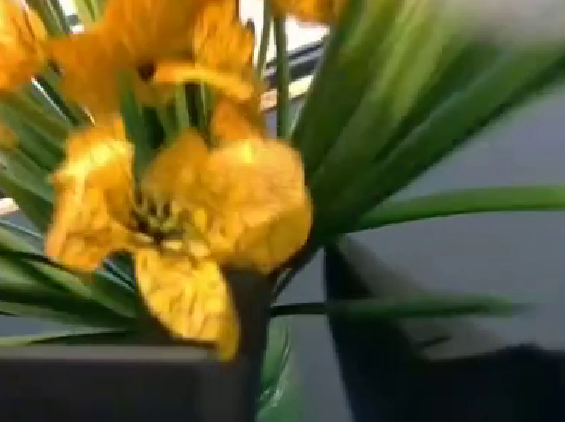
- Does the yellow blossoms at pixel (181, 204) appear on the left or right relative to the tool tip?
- Left!
